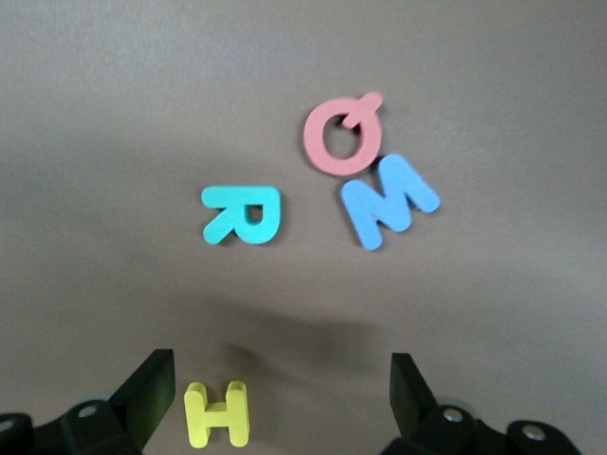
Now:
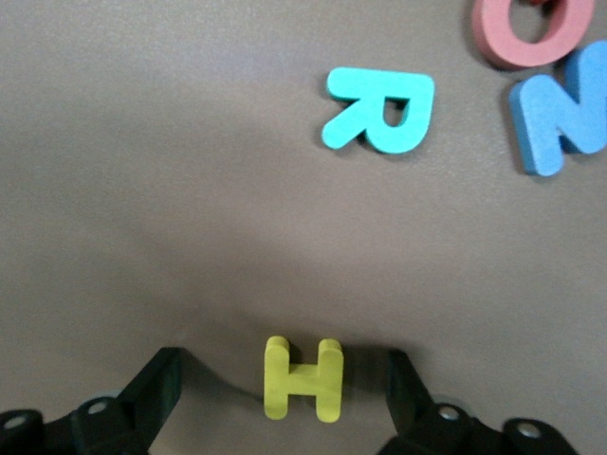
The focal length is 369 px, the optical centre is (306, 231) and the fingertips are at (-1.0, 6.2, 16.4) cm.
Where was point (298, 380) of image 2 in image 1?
[213, 415]
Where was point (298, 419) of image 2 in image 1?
[216, 446]
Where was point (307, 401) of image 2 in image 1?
[222, 431]
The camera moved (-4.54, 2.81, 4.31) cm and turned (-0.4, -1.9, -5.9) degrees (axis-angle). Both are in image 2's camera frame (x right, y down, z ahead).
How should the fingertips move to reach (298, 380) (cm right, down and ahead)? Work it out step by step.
Same point in image 1: (213, 415)
Lens distortion: small
With the camera's turn undone = (213, 415) rotated by (0.4, 1.9, 5.9) degrees = (208, 400)
Shift in x = 208 − 298 = -90 px
Pixels from centre = 208 − 306 = -98 px
Depth = (focal length × move right − pixels from centre × move ahead) / shift = (369 × (-4.54) − (-98) × 4.31) / (-90) = (-1675.26 − (-422.38)) / (-90) = -1252.88 / (-90) = 13.9 cm
Right of the camera = (x − centre x) × depth / focal length = (298 − 306) × 13.9 / 369 = -0.3 cm
Down from the camera = (y − centre y) × depth / focal length = (380 − 231) × 13.9 / 369 = 5.6 cm
From the fingertips = (right, down, depth) − fingertips = (-0.3, 5.6, 13.9) − (-1.0, 6.2, 16.4) = (0.7, -0.6, -2.5) cm
Would closing now pinch that exact spot? yes
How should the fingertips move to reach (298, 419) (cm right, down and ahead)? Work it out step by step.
Same point in image 1: (216, 446)
Lens distortion: small
With the camera's turn undone = (216, 446) rotated by (0.4, 1.9, 5.9) degrees = (208, 431)
Shift in x = 208 − 298 = -90 px
Pixels from centre = 208 − 306 = -98 px
Depth = (focal length × move right − pixels from centre × move ahead) / shift = (369 × (-4.54) − (-98) × 4.31) / (-90) = (-1675.26 − (-422.38)) / (-90) = -1252.88 / (-90) = 13.9 cm
Right of the camera = (x − centre x) × depth / focal length = (298 − 306) × 13.9 / 369 = -0.3 cm
Down from the camera = (y − centre y) × depth / focal length = (419 − 231) × 13.9 / 369 = 7.1 cm
From the fingertips = (right, down, depth) − fingertips = (-0.3, 7.1, 13.9) − (-1.0, 6.2, 16.4) = (0.7, 0.9, -2.5) cm
Would closing now pinch that exact spot? yes
